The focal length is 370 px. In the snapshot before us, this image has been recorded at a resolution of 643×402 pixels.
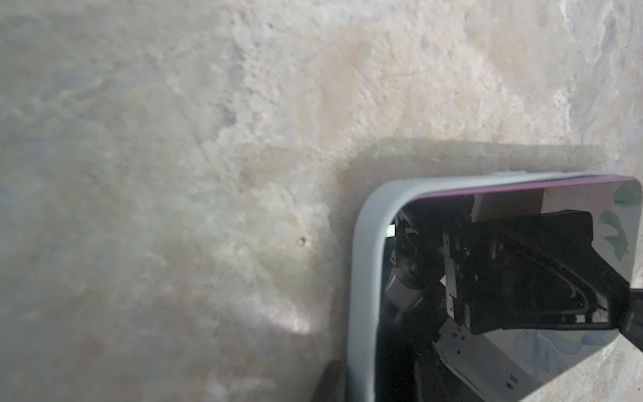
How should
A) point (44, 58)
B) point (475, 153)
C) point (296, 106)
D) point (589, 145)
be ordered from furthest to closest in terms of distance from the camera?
point (589, 145), point (475, 153), point (296, 106), point (44, 58)

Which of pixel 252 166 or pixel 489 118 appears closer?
pixel 252 166

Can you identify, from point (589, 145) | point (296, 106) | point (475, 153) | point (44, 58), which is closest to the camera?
point (44, 58)

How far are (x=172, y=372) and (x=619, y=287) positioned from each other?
0.553ft

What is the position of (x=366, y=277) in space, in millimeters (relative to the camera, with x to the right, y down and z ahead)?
(11, 17, 92)

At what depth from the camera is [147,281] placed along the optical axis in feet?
0.25

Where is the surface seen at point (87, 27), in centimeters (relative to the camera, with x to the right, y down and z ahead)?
(-3.7, -2.7, 6.5)

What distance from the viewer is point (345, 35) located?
8.6 centimetres

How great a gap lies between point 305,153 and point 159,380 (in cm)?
5.0

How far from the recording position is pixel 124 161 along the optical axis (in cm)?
7.1

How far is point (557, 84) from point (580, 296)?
0.265ft

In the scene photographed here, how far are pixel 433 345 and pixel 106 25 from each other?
10.0 cm

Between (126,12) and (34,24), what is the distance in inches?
0.48

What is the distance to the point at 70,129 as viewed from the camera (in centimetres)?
6.7

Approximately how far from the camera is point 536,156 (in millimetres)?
133

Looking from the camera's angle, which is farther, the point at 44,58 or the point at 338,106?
the point at 338,106

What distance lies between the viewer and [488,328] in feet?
0.38

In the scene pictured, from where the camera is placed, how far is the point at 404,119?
9.9 centimetres

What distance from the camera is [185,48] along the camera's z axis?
7.2 cm

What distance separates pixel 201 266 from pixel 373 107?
0.05 meters

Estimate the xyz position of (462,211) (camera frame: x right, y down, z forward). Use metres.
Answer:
(0.041, 0.003, 0.103)

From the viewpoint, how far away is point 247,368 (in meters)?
0.09
